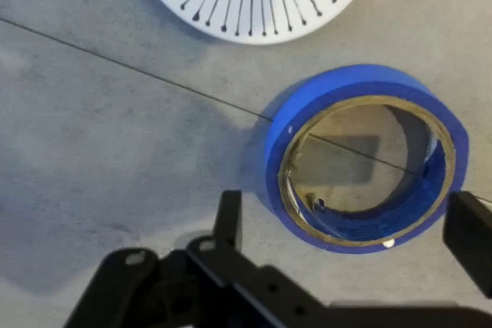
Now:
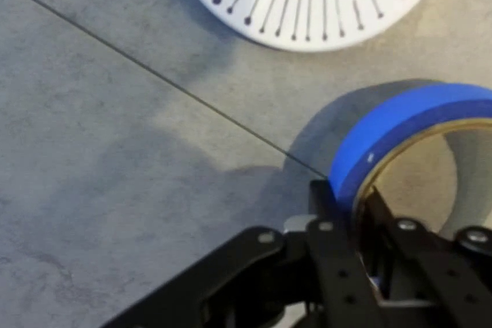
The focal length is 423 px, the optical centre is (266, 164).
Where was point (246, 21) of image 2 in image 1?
[224, 29]
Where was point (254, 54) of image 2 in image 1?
[239, 49]
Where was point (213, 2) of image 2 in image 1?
[194, 19]
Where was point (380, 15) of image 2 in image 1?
[335, 0]
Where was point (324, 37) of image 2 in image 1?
[290, 28]
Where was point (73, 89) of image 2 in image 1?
[107, 102]
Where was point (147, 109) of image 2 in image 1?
[165, 107]
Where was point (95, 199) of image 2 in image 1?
[143, 180]
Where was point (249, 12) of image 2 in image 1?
[224, 21]
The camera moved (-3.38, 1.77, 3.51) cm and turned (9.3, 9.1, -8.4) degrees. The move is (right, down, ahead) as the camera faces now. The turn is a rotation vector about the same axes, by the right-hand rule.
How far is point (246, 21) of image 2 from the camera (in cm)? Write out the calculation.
Same point in image 1: (224, 29)
Lens distortion: small
With the camera's turn undone = (224, 29) rotated by (-9.3, -9.1, 8.4) degrees = (173, 90)
Shift in x = 173 - 246 = -73 px
Pixels from centre = 173 - 266 = -93 px
Depth = (focal length × move right - pixels from centre × move ahead) / shift = (423 × (-3.38) - (-93) × 3.51) / (-73) = (-1429.74 - (-326.43)) / (-73) = -1103.31 / (-73) = 15.1 cm
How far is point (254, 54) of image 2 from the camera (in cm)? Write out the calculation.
Same point in image 1: (239, 49)
Lens distortion: small
With the camera's turn undone = (239, 49) rotated by (-9.3, -9.1, 8.4) degrees = (184, 111)
Shift in x = 184 - 254 = -70 px
Pixels from centre = 184 - 266 = -82 px
Depth = (focal length × move right - pixels from centre × move ahead) / shift = (423 × (-3.38) - (-82) × 3.51) / (-70) = (-1429.74 - (-287.82)) / (-70) = -1141.92 / (-70) = 16.3 cm
